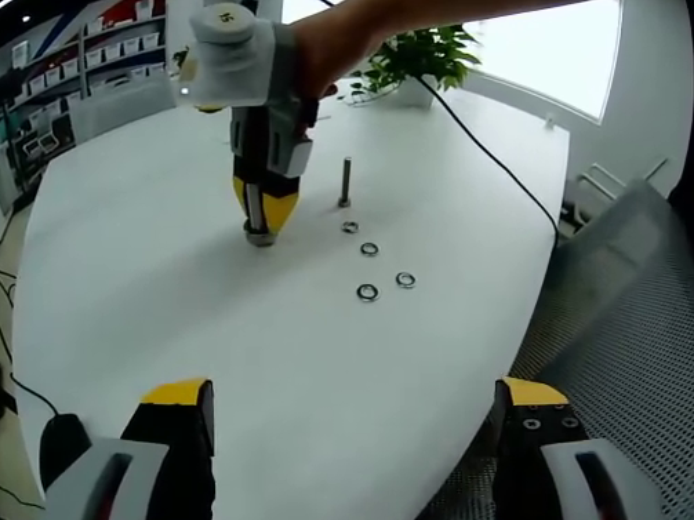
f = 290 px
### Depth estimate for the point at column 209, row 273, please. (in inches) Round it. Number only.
10

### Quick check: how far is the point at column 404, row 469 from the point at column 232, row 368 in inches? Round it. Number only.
5

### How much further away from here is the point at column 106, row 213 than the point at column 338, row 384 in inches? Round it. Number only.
5

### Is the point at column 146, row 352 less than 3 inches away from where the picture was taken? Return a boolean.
False

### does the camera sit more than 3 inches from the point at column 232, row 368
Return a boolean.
True

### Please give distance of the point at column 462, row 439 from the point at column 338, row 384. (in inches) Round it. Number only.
4

